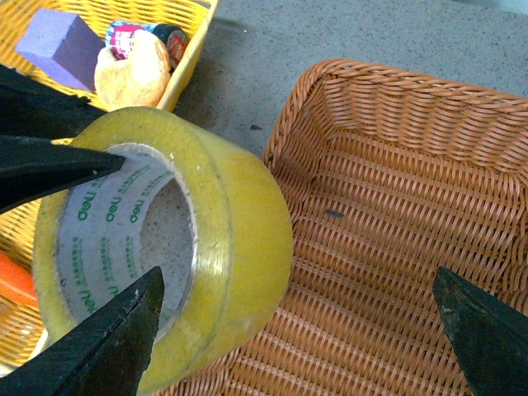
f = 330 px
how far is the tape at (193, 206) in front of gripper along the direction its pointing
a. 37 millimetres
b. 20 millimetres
b
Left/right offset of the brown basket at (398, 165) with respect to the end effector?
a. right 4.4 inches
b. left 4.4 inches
a
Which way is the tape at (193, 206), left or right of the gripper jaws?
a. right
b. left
b
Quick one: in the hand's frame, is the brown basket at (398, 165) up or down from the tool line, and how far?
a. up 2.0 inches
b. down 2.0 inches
b
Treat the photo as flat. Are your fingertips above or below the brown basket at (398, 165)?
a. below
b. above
a
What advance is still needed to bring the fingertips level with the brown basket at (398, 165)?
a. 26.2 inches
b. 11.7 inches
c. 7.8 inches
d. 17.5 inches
c
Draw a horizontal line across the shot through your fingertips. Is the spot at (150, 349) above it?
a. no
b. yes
a
